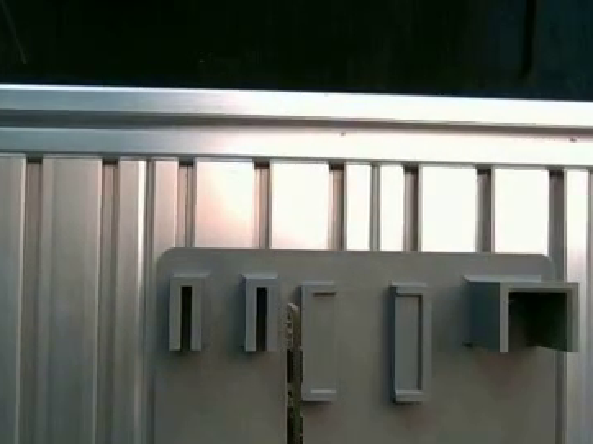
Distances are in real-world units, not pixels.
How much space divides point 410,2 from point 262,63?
0.941ft

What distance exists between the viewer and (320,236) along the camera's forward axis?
1.118 feet

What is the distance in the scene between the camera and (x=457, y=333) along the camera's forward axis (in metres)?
0.339

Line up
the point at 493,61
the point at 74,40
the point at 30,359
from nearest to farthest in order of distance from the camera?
1. the point at 30,359
2. the point at 74,40
3. the point at 493,61

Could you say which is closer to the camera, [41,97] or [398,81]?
[41,97]

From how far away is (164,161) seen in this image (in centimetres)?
33.6

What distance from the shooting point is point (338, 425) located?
1.078 ft

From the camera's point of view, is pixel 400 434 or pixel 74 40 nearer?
pixel 400 434

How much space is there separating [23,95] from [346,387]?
224 mm

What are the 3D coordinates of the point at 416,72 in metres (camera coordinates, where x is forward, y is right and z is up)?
(1.176, 0.210, 0.261)

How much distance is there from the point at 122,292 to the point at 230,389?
7.4cm

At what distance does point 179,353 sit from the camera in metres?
0.324

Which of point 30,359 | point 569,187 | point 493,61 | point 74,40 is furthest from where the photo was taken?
point 493,61

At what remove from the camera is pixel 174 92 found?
0.339 metres

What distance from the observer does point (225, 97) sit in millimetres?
342

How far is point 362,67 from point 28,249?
0.921m

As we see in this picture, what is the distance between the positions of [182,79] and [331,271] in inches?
34.00

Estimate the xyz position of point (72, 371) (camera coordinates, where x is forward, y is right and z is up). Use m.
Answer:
(0.321, -0.114, -0.076)

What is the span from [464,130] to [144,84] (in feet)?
2.824

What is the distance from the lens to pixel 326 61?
115.8cm

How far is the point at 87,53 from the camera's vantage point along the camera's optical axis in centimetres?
110.9

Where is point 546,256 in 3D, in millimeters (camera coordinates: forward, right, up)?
(350, 131, -18)
